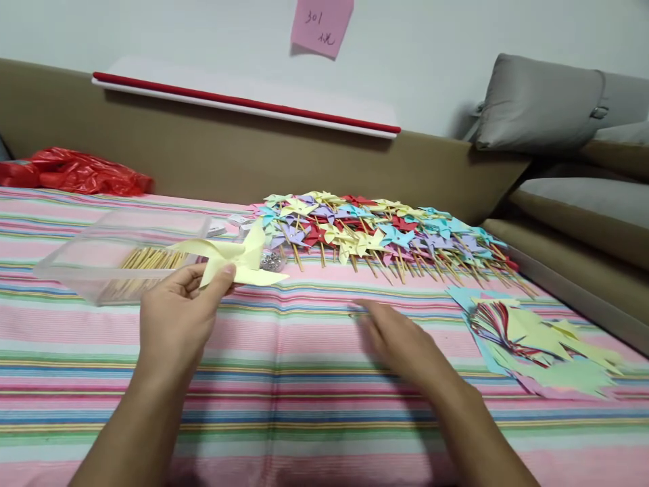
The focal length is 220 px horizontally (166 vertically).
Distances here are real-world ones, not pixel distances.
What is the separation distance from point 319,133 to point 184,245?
1.988 feet

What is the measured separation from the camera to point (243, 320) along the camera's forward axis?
32.0 centimetres

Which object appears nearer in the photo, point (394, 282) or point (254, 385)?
point (254, 385)

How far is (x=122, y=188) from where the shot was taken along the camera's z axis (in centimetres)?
55.6

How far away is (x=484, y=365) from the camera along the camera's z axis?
1.211 ft

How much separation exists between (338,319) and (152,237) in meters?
0.421

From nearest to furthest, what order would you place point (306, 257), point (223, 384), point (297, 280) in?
point (223, 384), point (297, 280), point (306, 257)

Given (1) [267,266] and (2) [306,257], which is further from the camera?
(2) [306,257]

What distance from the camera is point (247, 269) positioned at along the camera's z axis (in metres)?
0.233

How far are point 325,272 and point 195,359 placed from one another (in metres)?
0.337

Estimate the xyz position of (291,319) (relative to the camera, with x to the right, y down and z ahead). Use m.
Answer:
(-0.056, 0.170, 0.358)

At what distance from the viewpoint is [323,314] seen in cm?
37.4

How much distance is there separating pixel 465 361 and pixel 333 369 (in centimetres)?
21.7

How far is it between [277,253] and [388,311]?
283 millimetres

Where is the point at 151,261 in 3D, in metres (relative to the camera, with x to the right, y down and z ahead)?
(-0.324, 0.045, 0.363)

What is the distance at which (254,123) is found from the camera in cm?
59.0

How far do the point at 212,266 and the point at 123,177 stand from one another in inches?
25.11

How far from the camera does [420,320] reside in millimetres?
428

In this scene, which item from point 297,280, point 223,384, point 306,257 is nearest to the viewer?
point 223,384

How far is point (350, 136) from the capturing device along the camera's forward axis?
24.74 inches

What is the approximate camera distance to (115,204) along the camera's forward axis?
1.687 feet

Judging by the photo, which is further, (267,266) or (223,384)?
(267,266)

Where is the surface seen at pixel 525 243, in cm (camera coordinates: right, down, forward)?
(55.8, 0.0, 69.8)
